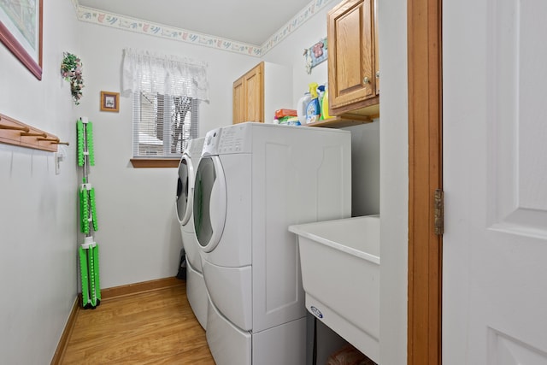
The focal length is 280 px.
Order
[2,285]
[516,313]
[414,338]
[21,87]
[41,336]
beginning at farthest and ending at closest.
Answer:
[41,336], [21,87], [2,285], [414,338], [516,313]

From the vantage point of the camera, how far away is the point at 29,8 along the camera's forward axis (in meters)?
1.16

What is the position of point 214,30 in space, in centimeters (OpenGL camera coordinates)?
(-60, 156, -290)

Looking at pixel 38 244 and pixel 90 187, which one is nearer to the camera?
pixel 38 244

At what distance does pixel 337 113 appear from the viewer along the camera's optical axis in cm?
167

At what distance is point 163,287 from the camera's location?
2830 millimetres

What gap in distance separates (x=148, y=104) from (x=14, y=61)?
1.77 m

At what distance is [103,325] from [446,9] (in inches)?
106

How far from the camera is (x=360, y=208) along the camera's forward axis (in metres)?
1.99

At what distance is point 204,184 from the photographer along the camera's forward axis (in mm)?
1668

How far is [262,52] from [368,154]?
6.60 ft

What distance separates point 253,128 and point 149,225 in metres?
1.93

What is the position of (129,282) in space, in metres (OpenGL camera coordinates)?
(-1.38, -0.96, -2.70)

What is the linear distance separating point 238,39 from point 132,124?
1.46 metres

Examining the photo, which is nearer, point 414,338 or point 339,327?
point 414,338

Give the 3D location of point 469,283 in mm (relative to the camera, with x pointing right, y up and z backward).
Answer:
(398, -205, -572)

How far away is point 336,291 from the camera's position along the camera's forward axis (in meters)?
1.16

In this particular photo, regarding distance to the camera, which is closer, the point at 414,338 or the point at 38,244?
the point at 414,338

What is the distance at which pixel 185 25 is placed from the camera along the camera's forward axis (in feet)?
9.17

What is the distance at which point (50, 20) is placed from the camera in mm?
1576

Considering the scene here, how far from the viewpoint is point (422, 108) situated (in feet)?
2.10

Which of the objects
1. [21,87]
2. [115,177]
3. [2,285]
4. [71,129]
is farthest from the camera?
[115,177]

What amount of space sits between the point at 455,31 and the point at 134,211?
2810mm
